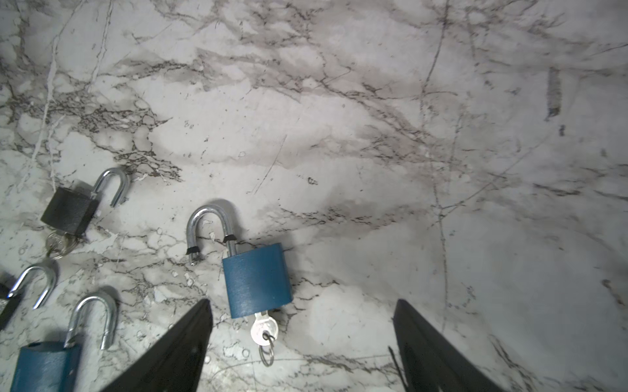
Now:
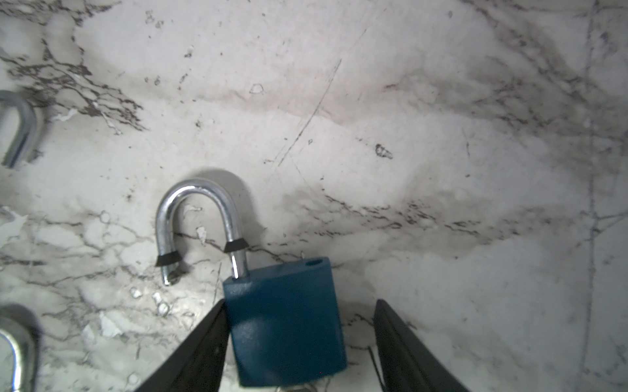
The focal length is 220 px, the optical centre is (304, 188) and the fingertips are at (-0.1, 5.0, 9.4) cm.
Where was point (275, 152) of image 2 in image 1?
[252, 186]
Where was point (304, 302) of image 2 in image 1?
[266, 264]
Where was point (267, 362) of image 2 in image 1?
[246, 300]
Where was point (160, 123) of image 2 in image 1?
[191, 177]
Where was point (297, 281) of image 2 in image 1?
[261, 254]
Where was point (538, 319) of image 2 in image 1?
[414, 273]
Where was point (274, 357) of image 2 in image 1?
[250, 297]
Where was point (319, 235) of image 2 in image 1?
[278, 231]
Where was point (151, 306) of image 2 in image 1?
[183, 281]
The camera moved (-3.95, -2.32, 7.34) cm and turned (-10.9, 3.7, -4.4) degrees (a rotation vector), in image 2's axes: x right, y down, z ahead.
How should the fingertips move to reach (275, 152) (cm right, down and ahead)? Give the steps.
Match in image 1: (252, 186)
Lens distortion: small
Corrected for the turn = (252, 186) rotated by (10.9, -3.7, 4.4) degrees = (237, 138)
Parallax in x = 237 - 275 = -38 px
Pixels from centre = 237 - 304 = -67 px
Depth = (focal length · move right - pixels from centre · move ahead) / parallax = (220 · (-3.95) - (-67) · 7.34) / (-38) = (-869 - (-491.78)) / (-38) = -377.22 / (-38) = 9.9 cm
Right of the camera = (x - centre x) · depth / focal length = (275 - 304) · 9.9 / 220 = -1.3 cm
Down from the camera = (y - centre y) · depth / focal length = (152 - 188) · 9.9 / 220 = -1.6 cm
Offset = (right, down, depth) - fingertips = (-1.3, -1.6, 9.9) - (-0.1, 5.0, 9.4) = (-1.2, -6.6, 0.5) cm
Would the fingertips close on that exact spot? no
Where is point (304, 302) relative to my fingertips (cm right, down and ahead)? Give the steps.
Match in image 1: (266, 264)
Lens distortion: small
Corrected for the turn = (266, 264) rotated by (10.9, -3.7, 4.4) degrees = (249, 217)
Parallax in y = 217 - 302 = -85 px
Pixels from centre = 217 - 188 = 29 px
Depth = (focal length · move down - pixels from centre · move ahead) / parallax = (220 · (-2.32) - 29 · 7.34) / (-85) = (-510.4 - 212.86) / (-85) = -723.26 / (-85) = 8.5 cm
Right of the camera ≈ 0.0 cm
Down from the camera ≈ 4.2 cm
Offset = (right, down, depth) - fingertips = (0.0, 4.2, 8.5) - (-0.1, 5.0, 9.4) = (0.1, -0.8, -0.9) cm
Would the fingertips close on that exact spot? maybe
